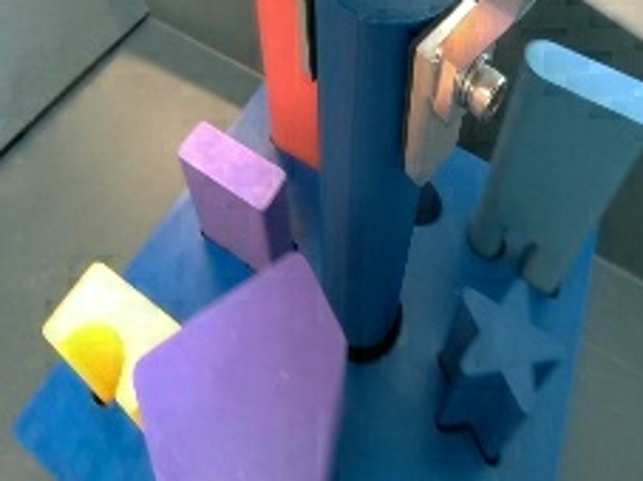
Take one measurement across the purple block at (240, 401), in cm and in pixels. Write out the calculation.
Real size ≈ 5.1 cm
Edges: (140, 401), (341, 401)
Size in the image = 341 − 140 = 201 px
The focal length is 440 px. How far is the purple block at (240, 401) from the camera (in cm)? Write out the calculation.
Distance from the camera = focal length × real size / size in the image = 440 × 5.1 / 201 = 11.2 cm
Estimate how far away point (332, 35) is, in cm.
11.9
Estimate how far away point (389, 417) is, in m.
0.211
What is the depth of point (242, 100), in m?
0.374
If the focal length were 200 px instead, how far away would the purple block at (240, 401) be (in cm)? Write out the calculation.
Distance from the camera = focal length × real size / size in the image = 200 × 5.1 / 201 = 5.1 cm
